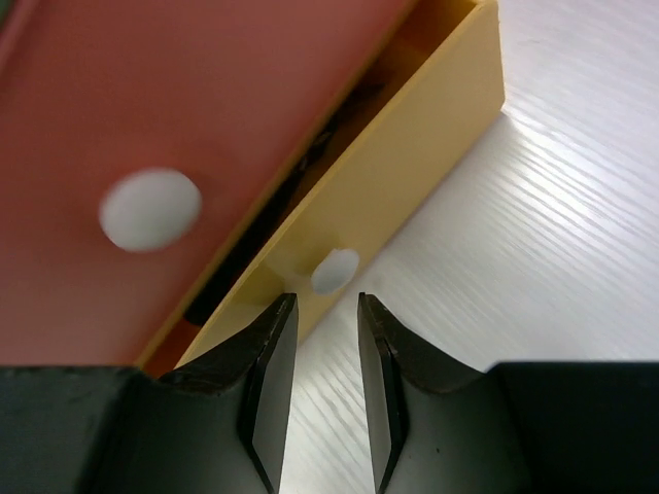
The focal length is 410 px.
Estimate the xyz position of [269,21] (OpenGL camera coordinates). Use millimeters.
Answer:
(-13, 50, -90)

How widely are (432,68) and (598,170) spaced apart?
8.3 centimetres

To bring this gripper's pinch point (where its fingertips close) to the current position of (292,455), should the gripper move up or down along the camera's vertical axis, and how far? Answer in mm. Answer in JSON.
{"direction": "down", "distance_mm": 80}

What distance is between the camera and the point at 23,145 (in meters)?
0.082

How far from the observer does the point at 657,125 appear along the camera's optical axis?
0.470ft

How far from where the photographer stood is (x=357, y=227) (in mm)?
149

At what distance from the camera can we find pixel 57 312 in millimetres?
110

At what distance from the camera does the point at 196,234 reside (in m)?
0.116

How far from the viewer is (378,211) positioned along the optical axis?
0.151m

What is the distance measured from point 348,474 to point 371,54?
0.556ft

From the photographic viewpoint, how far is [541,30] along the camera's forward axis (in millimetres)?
165

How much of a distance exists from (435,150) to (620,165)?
0.068 m

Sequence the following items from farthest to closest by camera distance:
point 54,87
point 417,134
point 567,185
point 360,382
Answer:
point 360,382 → point 567,185 → point 417,134 → point 54,87

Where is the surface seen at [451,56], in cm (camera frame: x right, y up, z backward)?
(3.6, 5.5, -11.7)

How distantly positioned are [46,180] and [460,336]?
0.486 feet

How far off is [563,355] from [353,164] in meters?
0.106

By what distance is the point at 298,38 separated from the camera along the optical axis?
97 millimetres

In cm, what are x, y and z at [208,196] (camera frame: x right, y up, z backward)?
(-3.2, 1.3, -11.0)

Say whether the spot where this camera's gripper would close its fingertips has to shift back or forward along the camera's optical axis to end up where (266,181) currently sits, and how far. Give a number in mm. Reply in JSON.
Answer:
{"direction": "back", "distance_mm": 30}

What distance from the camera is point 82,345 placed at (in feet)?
0.401

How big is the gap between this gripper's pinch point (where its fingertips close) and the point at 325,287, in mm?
9

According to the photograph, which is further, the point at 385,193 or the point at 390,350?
the point at 385,193

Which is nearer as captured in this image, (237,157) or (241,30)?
(241,30)

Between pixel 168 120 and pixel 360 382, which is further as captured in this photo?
pixel 360 382

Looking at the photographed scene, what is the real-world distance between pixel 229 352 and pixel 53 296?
0.055 metres

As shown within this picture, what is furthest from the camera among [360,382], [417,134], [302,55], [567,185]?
[360,382]

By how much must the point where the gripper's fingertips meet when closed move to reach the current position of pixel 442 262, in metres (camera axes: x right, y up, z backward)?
(0.049, 0.013, -0.023)
